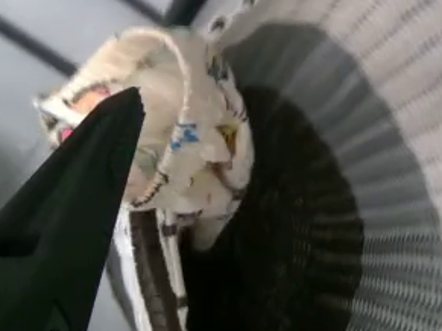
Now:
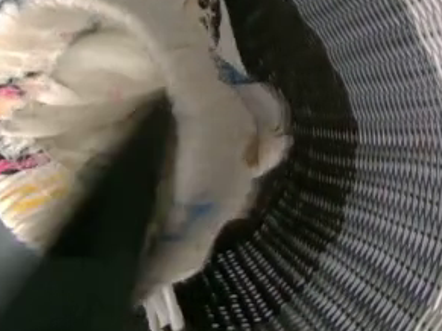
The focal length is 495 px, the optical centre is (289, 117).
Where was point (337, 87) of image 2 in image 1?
[346, 191]
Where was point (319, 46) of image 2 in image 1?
[331, 153]
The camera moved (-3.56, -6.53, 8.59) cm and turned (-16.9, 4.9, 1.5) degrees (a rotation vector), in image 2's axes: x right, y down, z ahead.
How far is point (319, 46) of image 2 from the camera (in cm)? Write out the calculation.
Same point in image 1: (331, 153)
Lens distortion: small
Corrected for the turn = (331, 153) rotated by (16.9, -4.9, -1.5) degrees = (288, 5)
Shift in y = 5 − 46 = -41 px
Pixels from centre = 5 − 117 = -112 px
Depth = (focal length × move down − pixels from centre × move ahead) / shift = (495 × (-6.53) − (-112) × 8.59) / (-41) = (-3232.35 − (-962.08)) / (-41) = -2270.27 / (-41) = 55.4 cm
